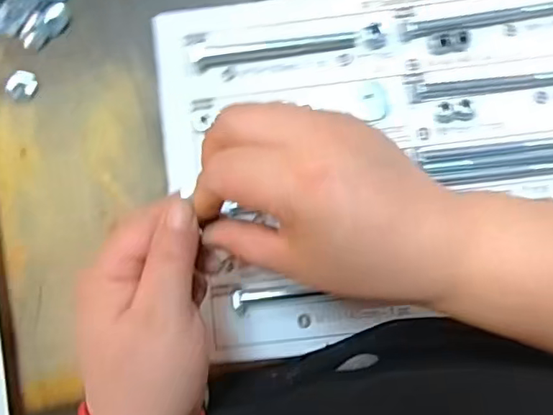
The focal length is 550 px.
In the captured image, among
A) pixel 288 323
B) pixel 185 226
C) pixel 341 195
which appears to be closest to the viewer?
pixel 341 195

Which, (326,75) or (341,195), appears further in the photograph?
(326,75)

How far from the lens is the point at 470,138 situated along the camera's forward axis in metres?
0.370

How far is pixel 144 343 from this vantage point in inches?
9.66

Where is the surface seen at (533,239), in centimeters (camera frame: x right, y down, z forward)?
(10.7, 1.2, 23.5)

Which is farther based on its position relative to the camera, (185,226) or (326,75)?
(326,75)

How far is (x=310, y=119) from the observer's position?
9.00 inches

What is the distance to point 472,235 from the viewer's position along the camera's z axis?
0.229m

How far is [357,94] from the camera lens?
1.233 ft

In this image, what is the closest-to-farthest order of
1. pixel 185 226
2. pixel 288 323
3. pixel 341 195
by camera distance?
pixel 341 195 < pixel 185 226 < pixel 288 323

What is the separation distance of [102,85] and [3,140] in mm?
83

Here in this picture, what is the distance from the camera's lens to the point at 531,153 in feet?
1.193

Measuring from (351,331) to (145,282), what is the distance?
158mm

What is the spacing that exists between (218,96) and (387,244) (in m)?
0.196

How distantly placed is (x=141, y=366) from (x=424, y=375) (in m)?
0.121

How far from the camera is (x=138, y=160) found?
14.85 inches

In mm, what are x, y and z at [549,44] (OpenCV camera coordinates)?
(184, -110, 371)

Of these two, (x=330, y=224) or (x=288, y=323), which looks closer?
(x=330, y=224)

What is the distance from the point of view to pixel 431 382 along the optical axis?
0.775 ft

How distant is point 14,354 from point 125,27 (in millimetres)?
237

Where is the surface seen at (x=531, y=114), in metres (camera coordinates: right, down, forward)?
(0.170, -0.063, 0.371)

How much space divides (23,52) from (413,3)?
0.920 ft

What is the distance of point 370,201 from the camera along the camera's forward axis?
0.706 ft
